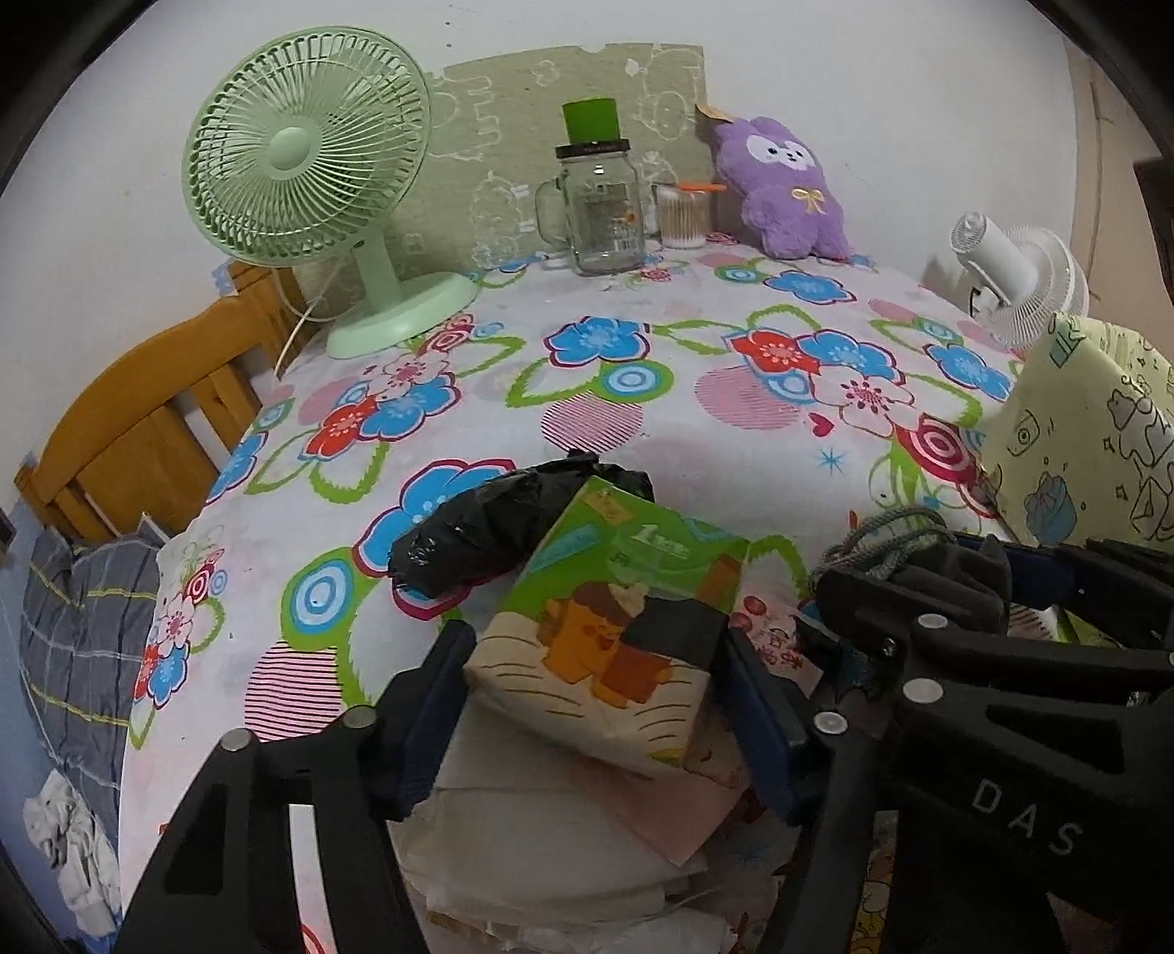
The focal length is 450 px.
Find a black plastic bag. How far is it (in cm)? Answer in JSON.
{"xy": [486, 531], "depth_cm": 14.8}
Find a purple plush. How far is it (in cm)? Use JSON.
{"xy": [789, 203], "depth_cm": 36.9}
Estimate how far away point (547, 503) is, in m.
0.150
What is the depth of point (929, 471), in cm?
17.7
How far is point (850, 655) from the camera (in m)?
0.126
